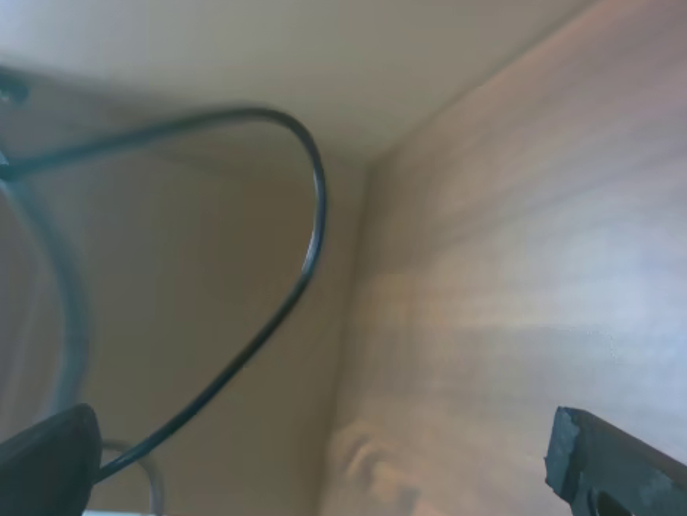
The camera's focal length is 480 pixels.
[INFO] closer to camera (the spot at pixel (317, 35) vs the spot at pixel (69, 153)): The spot at pixel (317, 35).
